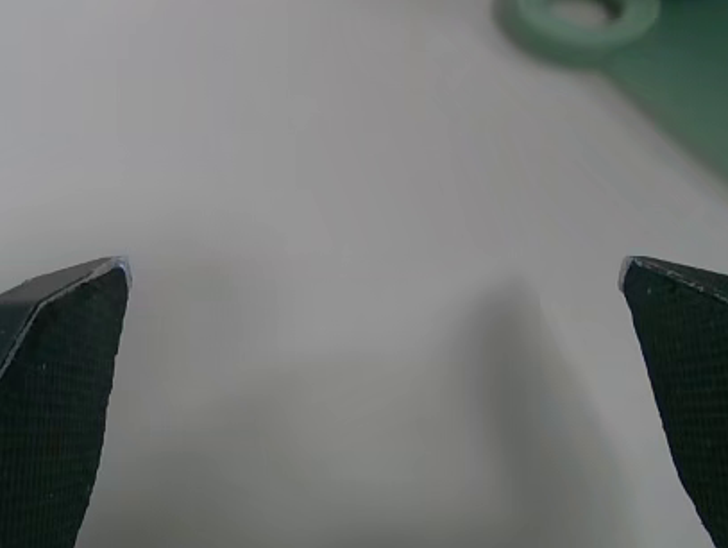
### Report the depth value at the point at 38,455.
~7.0 cm.

### Which of the point at 657,389 and the point at 405,24 is the camera farther from?
The point at 405,24.

### From the camera, how far is the point at 508,486?
~11.6 cm.

### The point at 657,389 from the point at 405,24, distance?
~12.0 cm.

### Estimate the camera's range to the point at 326,385.
~12.3 cm.

